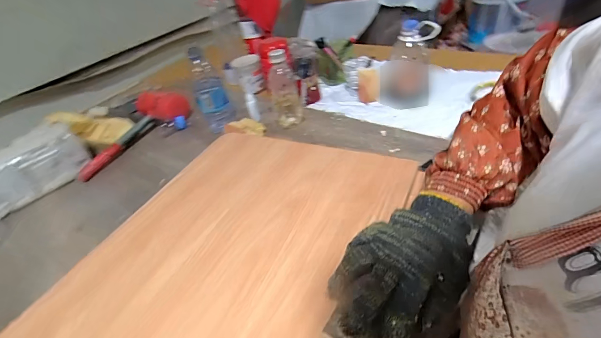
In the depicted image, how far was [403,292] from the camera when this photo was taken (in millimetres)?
268

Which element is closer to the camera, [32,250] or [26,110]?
[32,250]

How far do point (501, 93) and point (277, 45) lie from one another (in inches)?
22.21

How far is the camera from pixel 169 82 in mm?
1093

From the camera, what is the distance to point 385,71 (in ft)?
2.133

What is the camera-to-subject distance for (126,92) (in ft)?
3.483

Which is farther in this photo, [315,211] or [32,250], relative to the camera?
[32,250]

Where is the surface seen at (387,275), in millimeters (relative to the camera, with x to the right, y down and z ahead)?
(78, 96, 277)

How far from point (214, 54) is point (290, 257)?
34.98 inches

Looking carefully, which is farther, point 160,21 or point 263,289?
point 160,21

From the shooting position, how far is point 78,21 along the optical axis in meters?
1.009

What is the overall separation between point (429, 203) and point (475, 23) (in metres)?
1.902

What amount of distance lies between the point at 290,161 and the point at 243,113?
0.323 meters

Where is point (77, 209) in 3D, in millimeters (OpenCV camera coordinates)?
(-441, 81, 604)

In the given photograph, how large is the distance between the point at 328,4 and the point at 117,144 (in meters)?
1.085

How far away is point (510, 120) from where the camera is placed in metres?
0.312

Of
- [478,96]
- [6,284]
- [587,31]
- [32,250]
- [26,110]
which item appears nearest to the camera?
[587,31]

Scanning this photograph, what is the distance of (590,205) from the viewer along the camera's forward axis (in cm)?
17.5

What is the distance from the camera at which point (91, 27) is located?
1.033 m

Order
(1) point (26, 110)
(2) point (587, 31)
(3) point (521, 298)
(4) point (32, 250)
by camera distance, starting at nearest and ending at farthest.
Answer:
(3) point (521, 298) → (2) point (587, 31) → (4) point (32, 250) → (1) point (26, 110)

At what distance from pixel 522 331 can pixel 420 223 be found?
120 millimetres

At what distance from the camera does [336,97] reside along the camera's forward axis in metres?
0.778

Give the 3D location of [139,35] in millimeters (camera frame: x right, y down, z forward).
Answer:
(-573, -476, 1091)
